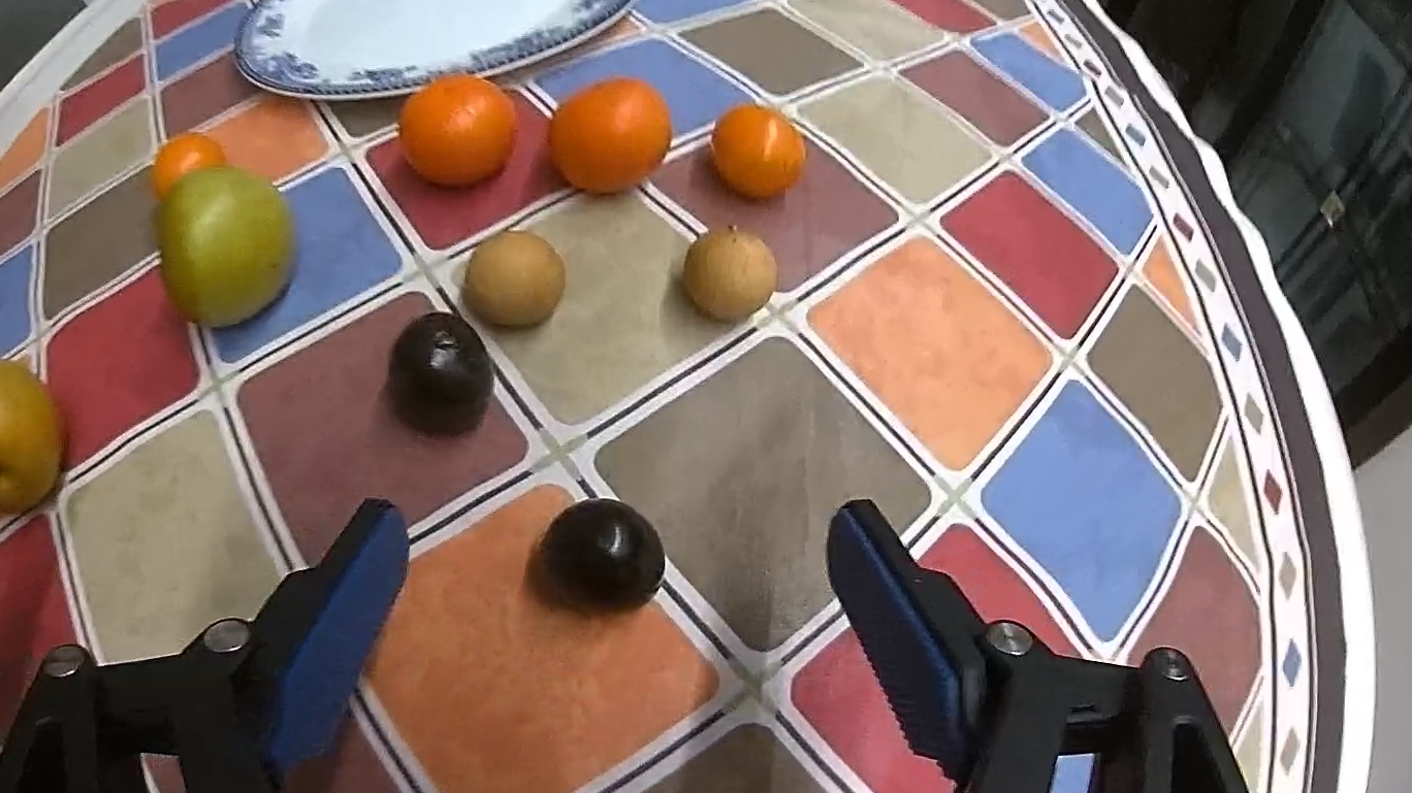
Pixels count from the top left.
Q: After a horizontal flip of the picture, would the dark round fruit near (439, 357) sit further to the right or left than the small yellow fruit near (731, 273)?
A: right
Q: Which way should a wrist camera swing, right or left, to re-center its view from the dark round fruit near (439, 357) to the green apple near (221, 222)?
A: left
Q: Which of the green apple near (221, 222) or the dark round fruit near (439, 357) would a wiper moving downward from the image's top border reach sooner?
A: the green apple
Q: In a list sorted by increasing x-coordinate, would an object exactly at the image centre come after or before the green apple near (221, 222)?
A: after
